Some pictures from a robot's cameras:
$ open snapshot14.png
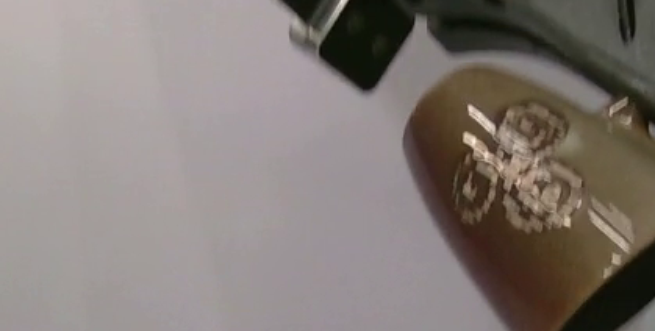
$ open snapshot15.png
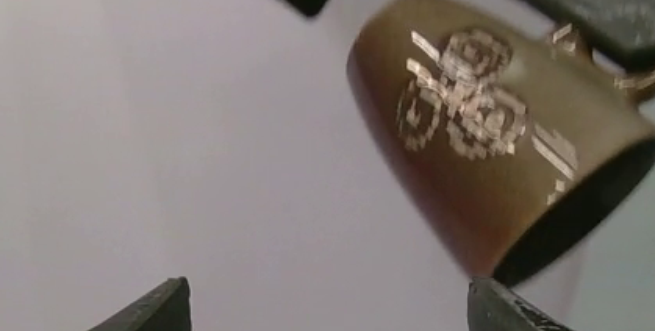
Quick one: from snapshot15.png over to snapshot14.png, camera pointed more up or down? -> Up
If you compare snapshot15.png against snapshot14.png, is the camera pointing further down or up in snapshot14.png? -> Up
